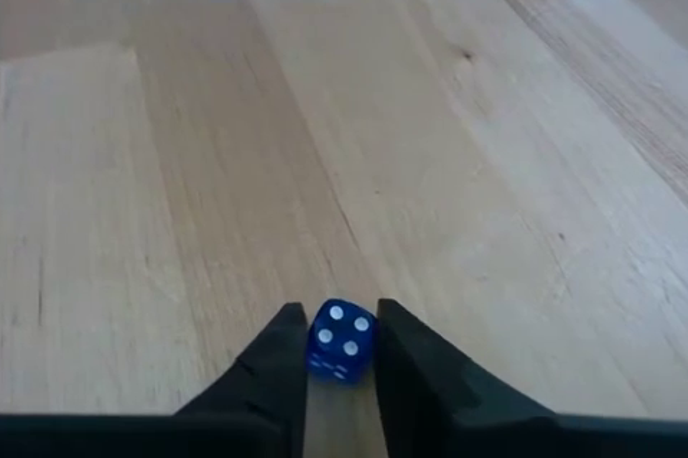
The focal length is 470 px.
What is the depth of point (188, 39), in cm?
16.9
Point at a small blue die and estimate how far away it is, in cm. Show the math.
Location: (339, 340)
Endpoints: (333, 380), (350, 302)
Apparent size = √((350 − 333)² + (380 − 302)²) = 80 px
Physical size ≈ 1.8 cm
Depth = focal length × physical size / apparent size = 470 × 1.8 / 80 = 10.6 cm
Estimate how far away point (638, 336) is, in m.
0.120
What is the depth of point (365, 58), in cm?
16.7
